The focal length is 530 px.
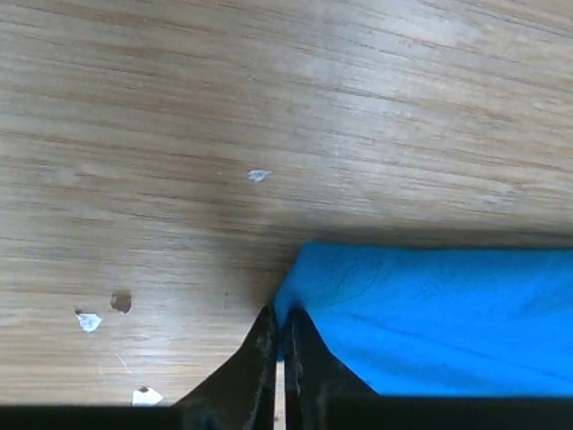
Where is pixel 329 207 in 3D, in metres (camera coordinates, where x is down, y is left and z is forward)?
(-0.002, -0.010, 0.128)

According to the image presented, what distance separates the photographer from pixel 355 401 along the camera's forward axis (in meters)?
0.034

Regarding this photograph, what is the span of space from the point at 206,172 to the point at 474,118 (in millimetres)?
62

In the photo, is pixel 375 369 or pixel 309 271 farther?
pixel 375 369

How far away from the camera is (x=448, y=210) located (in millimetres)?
136

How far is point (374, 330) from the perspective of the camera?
158 millimetres

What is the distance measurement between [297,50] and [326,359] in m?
0.060

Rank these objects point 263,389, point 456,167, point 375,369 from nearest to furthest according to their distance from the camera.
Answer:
point 263,389 < point 456,167 < point 375,369

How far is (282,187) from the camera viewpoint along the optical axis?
0.401 feet

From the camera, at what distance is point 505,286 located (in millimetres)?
153

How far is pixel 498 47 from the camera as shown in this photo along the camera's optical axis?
0.111 m

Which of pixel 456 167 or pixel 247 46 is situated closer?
pixel 247 46

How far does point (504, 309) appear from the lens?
15.9 centimetres

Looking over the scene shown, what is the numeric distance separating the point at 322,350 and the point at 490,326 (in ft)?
0.271

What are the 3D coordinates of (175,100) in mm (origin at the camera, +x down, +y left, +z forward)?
(-22, 22, 105)

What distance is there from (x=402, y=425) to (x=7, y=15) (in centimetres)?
9.2

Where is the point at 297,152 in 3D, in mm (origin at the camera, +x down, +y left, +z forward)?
(-14, -2, 117)

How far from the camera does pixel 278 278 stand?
14.0 cm

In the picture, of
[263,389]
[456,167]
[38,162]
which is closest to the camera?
[263,389]

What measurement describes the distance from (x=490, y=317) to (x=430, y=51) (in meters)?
0.091

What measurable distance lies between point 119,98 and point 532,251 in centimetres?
12.1

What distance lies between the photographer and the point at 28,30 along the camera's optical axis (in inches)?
3.62
